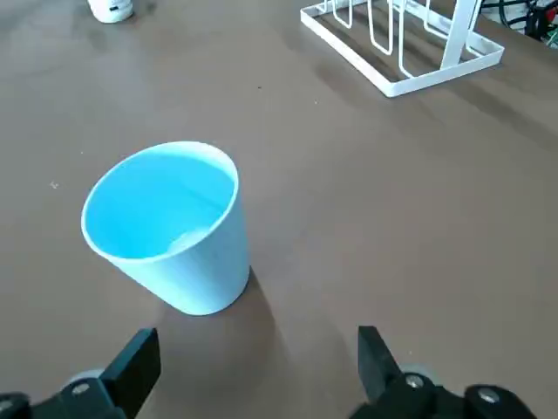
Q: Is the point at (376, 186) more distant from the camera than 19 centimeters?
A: Yep.
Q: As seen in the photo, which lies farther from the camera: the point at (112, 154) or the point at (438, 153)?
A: The point at (112, 154).
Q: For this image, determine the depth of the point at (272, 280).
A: About 21.9 centimeters.
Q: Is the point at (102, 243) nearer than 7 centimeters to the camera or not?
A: Nope.
